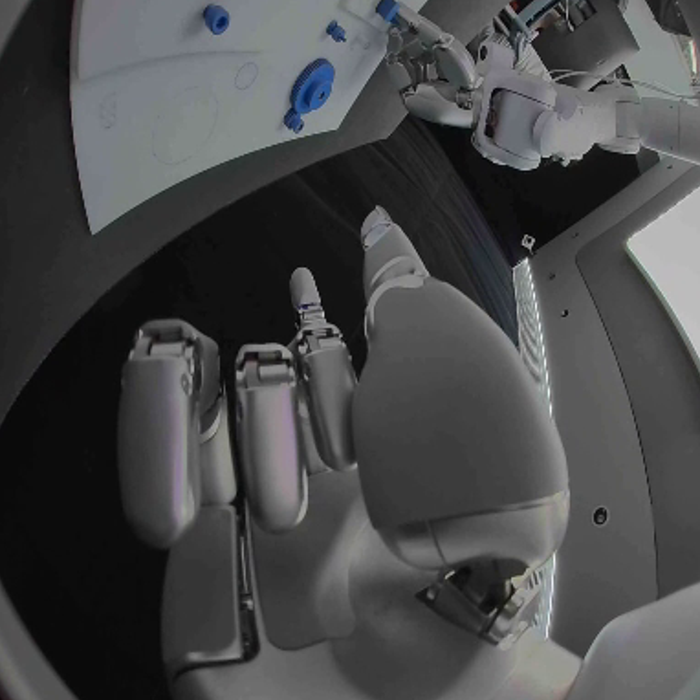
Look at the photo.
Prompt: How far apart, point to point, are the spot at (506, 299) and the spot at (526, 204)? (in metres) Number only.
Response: 0.950

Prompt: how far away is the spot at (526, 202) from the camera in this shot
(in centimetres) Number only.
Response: 202.2

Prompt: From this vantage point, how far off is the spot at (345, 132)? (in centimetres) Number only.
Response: 42.4

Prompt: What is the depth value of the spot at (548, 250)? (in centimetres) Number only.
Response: 211.0

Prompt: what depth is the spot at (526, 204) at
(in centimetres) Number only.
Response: 203.0

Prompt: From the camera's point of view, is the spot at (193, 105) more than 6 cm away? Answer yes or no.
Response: Yes.

